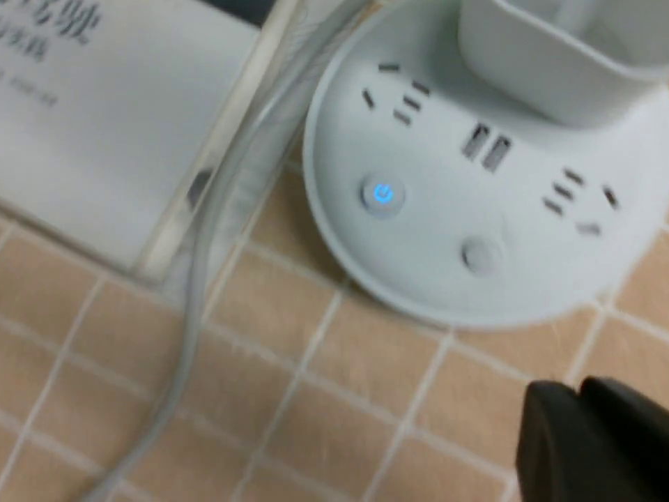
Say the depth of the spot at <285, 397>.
Approx. 26 cm.
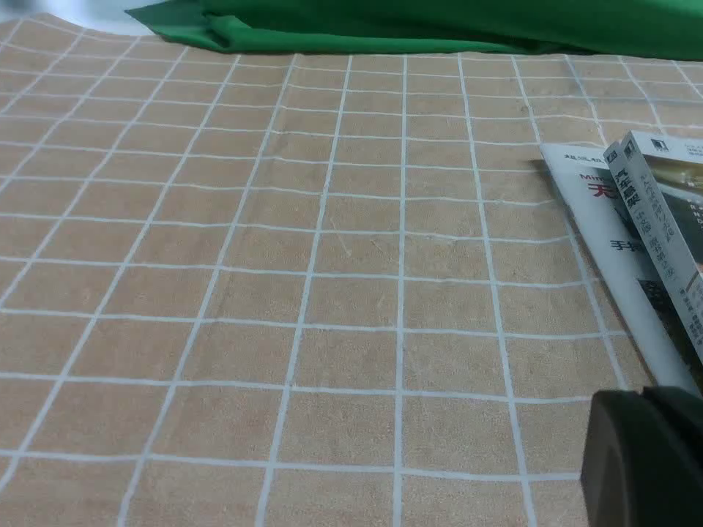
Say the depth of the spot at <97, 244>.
Approx. 39 cm.
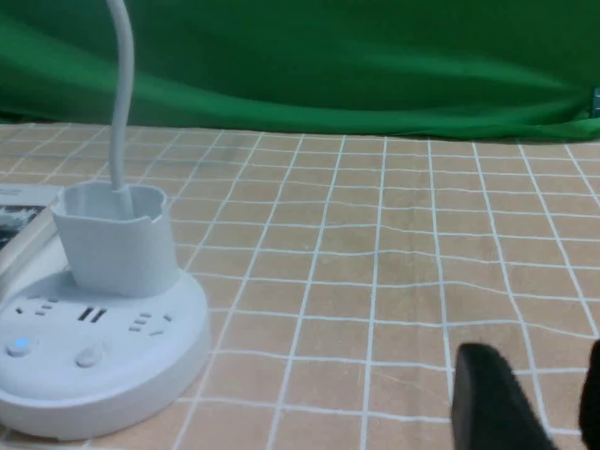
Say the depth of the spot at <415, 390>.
Approx. 33 cm.
